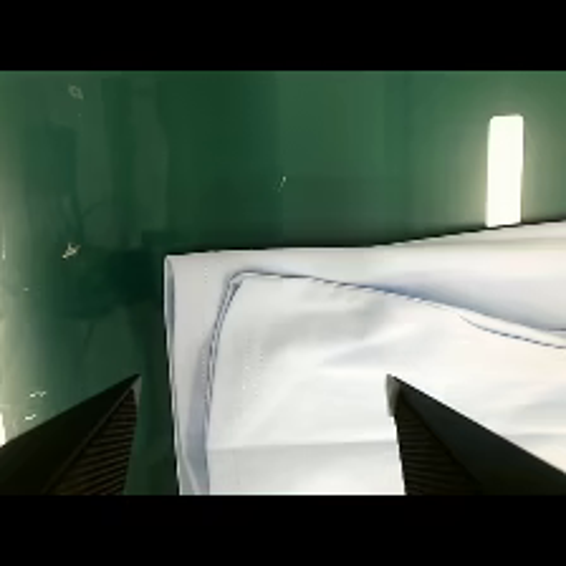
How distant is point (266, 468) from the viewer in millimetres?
295

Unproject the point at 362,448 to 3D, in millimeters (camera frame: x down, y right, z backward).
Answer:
(79, 50, -307)

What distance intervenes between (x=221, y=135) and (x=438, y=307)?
0.434 ft

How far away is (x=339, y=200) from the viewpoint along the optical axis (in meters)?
0.29

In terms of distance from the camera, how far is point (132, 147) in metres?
0.26

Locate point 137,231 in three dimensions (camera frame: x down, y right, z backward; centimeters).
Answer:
(-2.7, -5.5, -26.6)

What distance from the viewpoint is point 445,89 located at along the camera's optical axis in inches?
11.61

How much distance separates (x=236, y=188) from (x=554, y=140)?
0.17m

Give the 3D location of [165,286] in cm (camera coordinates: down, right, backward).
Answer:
(-0.3, -4.4, -27.1)

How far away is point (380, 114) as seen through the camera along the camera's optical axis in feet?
0.94

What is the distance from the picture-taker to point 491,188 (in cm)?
31.4

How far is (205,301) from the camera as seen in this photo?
0.27 metres

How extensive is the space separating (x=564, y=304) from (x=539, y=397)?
0.05 m

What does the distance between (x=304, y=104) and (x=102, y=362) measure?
148mm

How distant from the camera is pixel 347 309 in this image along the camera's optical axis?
28.6 cm

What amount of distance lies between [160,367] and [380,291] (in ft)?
0.36

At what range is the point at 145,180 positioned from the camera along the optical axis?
0.26 metres

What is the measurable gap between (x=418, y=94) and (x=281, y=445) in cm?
18.2
